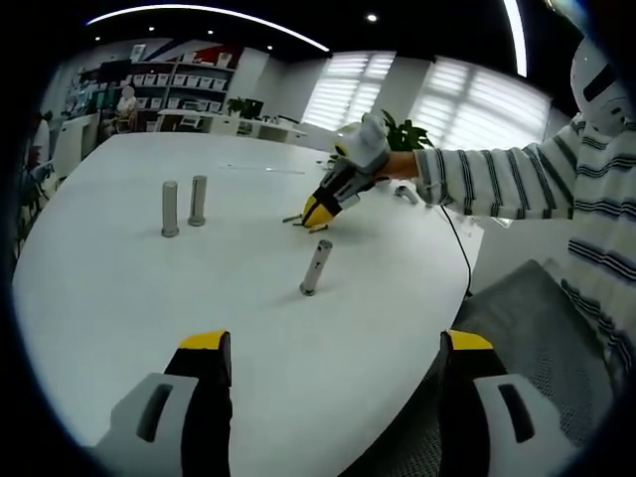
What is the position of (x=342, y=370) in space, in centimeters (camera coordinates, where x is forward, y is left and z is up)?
(15.6, -1.0, -10.9)

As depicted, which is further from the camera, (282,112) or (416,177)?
(282,112)

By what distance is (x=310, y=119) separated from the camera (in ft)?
11.933

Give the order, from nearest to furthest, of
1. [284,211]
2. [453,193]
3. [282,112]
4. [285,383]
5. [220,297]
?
[285,383] < [220,297] < [453,193] < [284,211] < [282,112]

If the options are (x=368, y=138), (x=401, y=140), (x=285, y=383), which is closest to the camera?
(x=285, y=383)

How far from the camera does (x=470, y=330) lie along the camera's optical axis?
256mm

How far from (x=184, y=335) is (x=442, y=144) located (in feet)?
8.982

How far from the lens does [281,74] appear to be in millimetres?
4137

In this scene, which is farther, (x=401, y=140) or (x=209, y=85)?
(x=209, y=85)

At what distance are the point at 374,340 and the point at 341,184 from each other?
244 mm

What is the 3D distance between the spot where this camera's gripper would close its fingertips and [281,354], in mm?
65

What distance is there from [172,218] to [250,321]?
0.513 ft

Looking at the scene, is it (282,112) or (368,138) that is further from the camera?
(282,112)

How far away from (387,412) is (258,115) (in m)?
4.116

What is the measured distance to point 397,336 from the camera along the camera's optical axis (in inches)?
8.32

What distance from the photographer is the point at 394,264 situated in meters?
0.350

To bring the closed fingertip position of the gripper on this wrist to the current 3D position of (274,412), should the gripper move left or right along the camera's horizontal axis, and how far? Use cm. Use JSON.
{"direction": "left", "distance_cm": 4.2}

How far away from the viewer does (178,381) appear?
0.049m

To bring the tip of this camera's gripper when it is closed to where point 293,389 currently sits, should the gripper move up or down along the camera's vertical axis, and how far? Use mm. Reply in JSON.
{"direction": "down", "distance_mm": 51}

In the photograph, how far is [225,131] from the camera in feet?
7.703

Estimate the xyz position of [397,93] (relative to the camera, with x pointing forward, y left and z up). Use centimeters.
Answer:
(231.8, -94.4, 210.7)

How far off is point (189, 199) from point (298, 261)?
0.218 m

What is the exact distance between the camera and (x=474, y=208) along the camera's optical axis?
11.86 inches

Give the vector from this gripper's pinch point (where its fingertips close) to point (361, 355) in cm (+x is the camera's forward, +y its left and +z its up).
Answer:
(6.0, -2.5, -4.7)

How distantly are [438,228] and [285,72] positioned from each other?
5.793 meters

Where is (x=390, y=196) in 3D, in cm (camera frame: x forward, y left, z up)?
(86.7, -25.3, 20.1)

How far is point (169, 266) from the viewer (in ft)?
0.557
